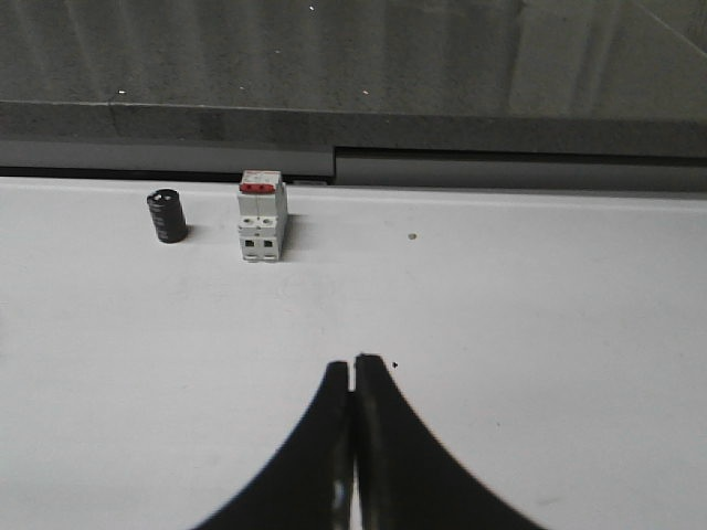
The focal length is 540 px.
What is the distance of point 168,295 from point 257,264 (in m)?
0.09

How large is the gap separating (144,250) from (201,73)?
0.719 ft

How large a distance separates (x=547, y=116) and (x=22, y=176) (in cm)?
58.9

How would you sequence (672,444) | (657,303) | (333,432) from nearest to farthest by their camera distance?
(333,432) < (672,444) < (657,303)

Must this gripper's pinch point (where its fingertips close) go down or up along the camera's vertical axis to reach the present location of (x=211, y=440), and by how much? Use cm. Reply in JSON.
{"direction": "down", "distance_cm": 9.7}

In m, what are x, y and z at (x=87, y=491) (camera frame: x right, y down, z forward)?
(-0.165, 0.151, 0.346)

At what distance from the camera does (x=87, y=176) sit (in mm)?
638

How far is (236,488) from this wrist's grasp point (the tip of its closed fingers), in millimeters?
272

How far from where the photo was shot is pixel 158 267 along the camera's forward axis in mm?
512

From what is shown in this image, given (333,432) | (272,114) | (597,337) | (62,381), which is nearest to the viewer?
(333,432)

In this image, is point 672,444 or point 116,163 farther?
point 116,163

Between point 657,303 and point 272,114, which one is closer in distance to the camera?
point 657,303

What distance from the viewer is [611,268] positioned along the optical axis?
51.8 centimetres

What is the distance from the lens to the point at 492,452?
37.0cm

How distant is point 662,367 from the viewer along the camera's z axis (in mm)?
429

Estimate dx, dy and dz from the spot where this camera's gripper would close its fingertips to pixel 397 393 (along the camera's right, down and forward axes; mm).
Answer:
(5, -7, -22)

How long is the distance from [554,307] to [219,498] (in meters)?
0.31

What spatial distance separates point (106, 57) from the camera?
64.7 centimetres

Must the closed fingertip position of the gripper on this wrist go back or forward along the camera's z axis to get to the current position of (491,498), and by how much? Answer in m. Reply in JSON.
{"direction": "back", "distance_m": 0.050}

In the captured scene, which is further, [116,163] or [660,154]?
[116,163]

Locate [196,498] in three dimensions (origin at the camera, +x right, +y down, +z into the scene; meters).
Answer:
(-0.096, 0.154, 0.344)

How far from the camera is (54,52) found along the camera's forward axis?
658 mm

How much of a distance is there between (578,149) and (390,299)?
0.26 meters

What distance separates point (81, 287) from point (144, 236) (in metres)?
0.08

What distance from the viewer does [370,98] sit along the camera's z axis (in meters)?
0.57

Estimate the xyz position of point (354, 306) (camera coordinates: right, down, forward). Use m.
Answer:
(0.004, 0.047, 0.476)

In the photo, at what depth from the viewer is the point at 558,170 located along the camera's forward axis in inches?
24.08
